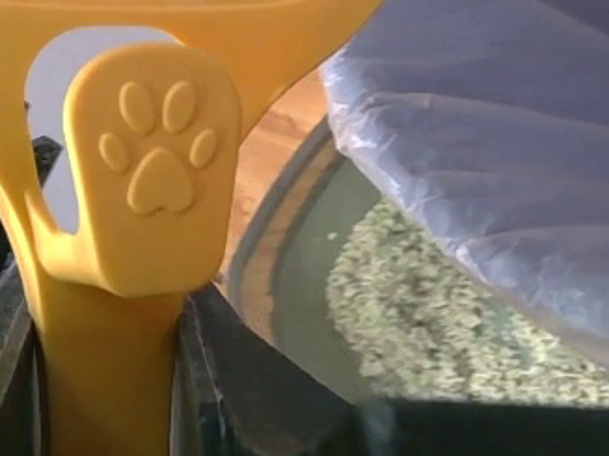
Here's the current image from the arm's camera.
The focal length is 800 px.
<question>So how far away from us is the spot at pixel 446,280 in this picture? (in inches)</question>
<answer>21.6</answer>
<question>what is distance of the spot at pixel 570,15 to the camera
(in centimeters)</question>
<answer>23.7</answer>
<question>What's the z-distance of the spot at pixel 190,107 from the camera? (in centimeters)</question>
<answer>9.8</answer>
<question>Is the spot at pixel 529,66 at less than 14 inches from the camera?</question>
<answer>yes</answer>
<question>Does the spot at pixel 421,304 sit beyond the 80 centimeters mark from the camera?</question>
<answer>no</answer>
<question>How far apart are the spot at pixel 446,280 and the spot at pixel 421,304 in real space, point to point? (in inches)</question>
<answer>1.0</answer>
